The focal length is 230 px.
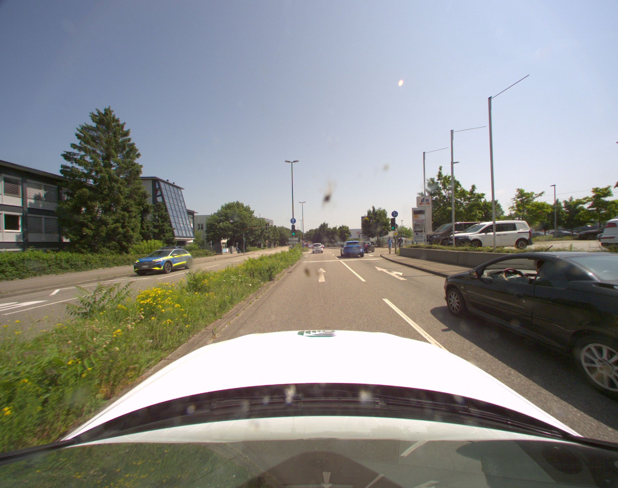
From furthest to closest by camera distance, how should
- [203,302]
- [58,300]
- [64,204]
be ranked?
[64,204]
[58,300]
[203,302]

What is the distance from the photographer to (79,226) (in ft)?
77.9

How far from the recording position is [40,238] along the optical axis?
24934 millimetres

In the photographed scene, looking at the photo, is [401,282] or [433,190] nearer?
[401,282]

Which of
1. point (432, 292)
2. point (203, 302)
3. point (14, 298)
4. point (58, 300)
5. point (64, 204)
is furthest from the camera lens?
point (64, 204)

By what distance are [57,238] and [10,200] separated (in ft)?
17.7

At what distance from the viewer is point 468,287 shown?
4.22m

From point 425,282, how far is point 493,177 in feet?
20.8

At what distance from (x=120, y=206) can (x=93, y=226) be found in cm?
314

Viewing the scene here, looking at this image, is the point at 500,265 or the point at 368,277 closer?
the point at 500,265

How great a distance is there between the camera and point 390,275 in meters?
10.1

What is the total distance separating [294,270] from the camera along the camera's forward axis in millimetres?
13171

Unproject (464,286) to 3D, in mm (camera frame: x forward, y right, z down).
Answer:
(4370, 2854, 822)

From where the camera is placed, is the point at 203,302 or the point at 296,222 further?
the point at 296,222

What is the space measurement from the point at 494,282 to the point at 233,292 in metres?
5.20

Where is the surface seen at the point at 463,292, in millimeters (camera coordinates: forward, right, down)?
(4411, 2872, 940)

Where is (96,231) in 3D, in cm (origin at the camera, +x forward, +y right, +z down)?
(2414, -2266, -113)

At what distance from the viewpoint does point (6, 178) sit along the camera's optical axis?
73.3ft

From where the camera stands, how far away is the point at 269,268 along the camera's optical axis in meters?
9.17

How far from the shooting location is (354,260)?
18643 millimetres

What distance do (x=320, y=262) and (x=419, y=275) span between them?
8573 millimetres

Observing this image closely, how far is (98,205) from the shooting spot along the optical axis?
24104 mm

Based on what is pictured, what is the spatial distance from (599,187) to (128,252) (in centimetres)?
5497
